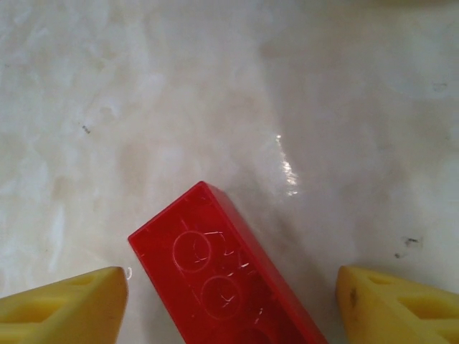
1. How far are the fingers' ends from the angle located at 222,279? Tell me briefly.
The Euclidean distance from the gripper fingertips to the angle located at 222,279 is 0.011 m.
